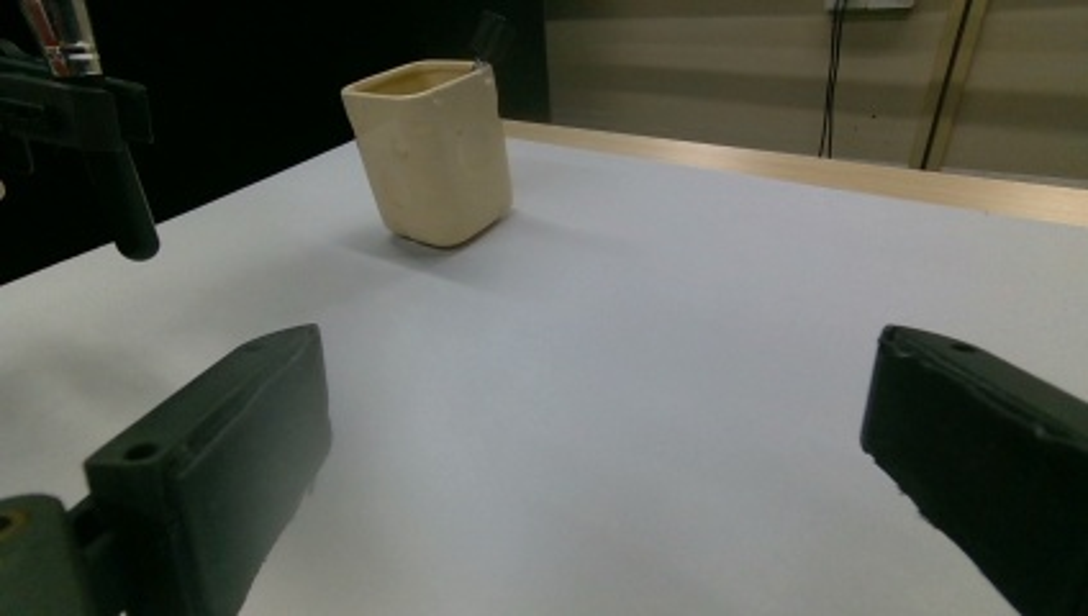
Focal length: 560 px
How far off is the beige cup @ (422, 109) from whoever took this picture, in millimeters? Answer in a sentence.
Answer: The estimated depth of the beige cup @ (422, 109) from the camera is 332 mm.
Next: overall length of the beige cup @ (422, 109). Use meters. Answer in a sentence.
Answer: Based on the photo, the length of the beige cup @ (422, 109) is estimated at 0.136 m.
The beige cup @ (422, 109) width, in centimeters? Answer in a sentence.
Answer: Measured across, the beige cup @ (422, 109) comes to 9.6 cm.
